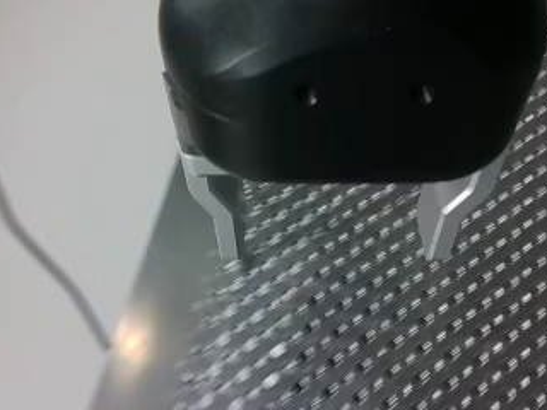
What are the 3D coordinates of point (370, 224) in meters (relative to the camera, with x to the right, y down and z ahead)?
(0.075, 0.015, 0.399)

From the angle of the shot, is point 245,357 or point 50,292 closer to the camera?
point 245,357

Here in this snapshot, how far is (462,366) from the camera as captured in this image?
1.152ft

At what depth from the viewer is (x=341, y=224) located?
399 millimetres

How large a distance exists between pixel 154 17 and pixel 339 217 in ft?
0.89

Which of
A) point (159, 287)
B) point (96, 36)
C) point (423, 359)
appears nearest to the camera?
point (423, 359)

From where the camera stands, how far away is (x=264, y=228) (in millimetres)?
398

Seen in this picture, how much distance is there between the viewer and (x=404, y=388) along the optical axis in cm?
34.5

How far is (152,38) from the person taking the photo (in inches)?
19.45

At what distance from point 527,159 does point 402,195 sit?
0.373 feet

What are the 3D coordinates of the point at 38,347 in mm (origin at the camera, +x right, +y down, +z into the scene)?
(-161, 98, 363)

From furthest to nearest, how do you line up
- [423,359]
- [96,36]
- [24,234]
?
[96,36], [24,234], [423,359]

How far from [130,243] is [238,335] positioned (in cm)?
11.0

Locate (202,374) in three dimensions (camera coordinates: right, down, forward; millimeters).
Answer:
(-48, 115, 350)

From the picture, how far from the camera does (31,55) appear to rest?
48.6 cm

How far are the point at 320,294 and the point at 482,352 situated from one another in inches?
4.72

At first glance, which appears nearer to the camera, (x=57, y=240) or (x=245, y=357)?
(x=245, y=357)

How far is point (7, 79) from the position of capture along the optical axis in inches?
18.59

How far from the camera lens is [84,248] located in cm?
39.7

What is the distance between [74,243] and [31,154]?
0.302ft

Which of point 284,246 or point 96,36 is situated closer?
point 284,246

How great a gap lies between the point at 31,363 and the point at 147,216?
12.9 cm

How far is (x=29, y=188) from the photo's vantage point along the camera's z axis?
421 mm
